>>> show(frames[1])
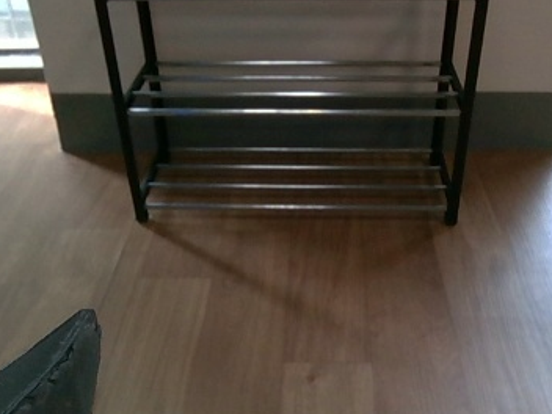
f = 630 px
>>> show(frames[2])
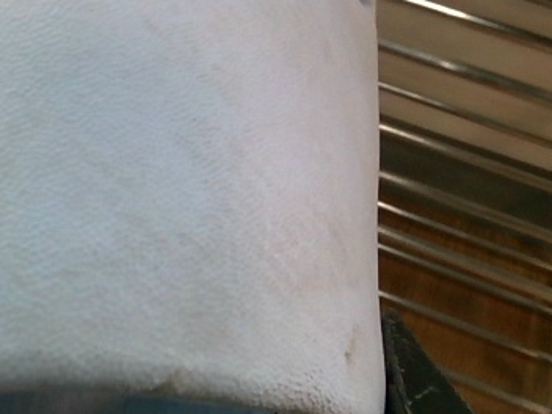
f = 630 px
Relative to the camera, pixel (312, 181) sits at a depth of 2.9 in.
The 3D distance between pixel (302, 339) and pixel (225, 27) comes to 1.4 in.
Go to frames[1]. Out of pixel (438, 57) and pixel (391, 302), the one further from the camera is pixel (438, 57).
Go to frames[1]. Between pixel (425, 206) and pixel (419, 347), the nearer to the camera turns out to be pixel (419, 347).
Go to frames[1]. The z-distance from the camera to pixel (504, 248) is 36.2 in.
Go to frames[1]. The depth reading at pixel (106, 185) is 44.1 in.
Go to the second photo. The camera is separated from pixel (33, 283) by 2.3 in.
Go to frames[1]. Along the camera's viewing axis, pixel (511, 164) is 44.0 in out.
